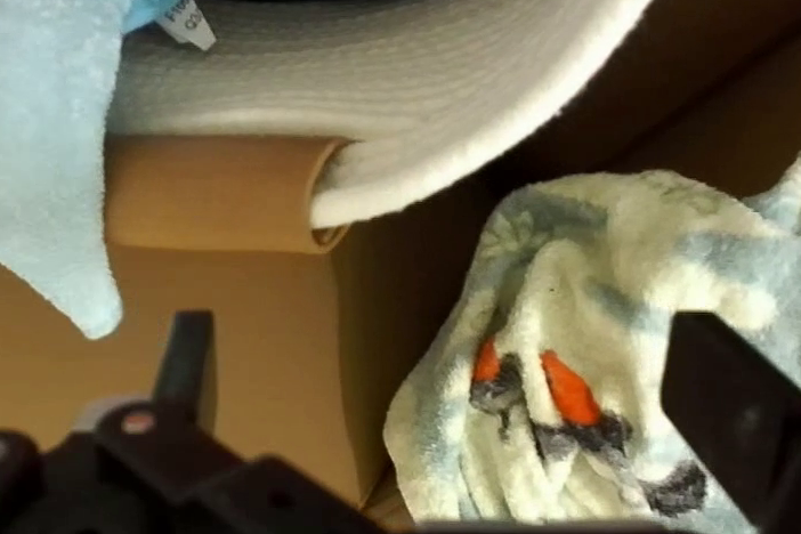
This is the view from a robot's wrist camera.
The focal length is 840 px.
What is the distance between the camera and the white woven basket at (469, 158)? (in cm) Around 19.4 cm
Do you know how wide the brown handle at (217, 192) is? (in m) Around 0.034 m
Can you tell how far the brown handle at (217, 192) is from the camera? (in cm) Around 22.9 cm
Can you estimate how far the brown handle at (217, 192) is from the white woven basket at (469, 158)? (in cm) Around 7.1 cm
